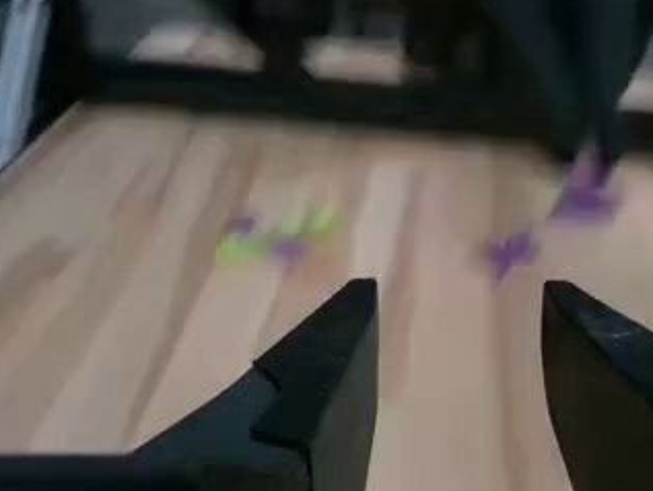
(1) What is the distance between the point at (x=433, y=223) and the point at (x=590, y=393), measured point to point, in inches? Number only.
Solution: 15.8
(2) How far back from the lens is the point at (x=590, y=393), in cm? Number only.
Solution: 8.2
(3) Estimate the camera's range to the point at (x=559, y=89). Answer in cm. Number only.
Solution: 14.2
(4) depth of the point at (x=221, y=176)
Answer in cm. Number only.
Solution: 52.8
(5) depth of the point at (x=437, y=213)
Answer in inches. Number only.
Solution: 19.3
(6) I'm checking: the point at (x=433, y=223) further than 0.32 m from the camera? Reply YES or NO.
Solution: YES
